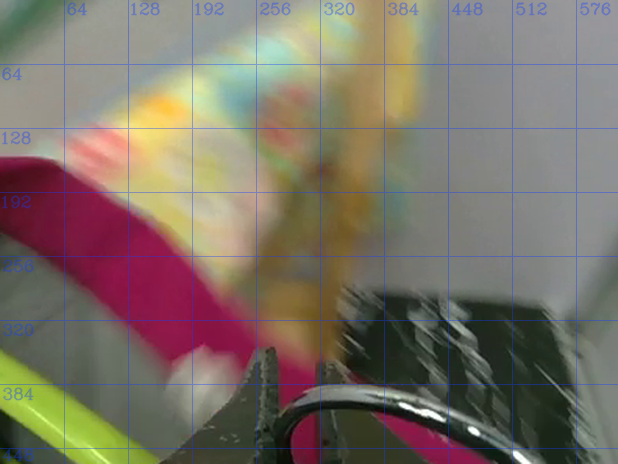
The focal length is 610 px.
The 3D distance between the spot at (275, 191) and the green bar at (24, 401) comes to 22cm.
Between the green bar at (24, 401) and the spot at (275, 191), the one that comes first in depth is the green bar at (24, 401).
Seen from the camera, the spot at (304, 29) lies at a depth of 37cm.
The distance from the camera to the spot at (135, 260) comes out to 21cm.
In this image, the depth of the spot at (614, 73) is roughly 53cm.
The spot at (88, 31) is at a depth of 51cm.
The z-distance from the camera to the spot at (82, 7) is 50cm.
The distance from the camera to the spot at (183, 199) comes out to 30cm.
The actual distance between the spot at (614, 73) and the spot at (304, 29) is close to 31cm.
